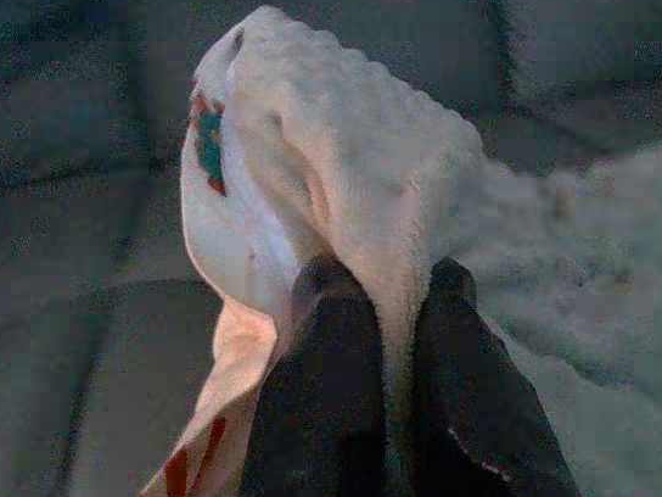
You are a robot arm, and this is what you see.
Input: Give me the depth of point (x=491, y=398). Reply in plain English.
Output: 6.1 cm or so.
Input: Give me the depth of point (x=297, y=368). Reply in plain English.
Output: 6.5 cm or so.
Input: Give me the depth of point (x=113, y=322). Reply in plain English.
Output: 41.1 cm or so.
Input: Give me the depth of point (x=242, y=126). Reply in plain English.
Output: 13.5 cm or so.
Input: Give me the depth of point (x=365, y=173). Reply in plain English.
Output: 10.5 cm or so.
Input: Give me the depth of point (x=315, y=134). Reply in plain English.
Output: 11.4 cm or so.
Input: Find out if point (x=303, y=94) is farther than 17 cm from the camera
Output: nope
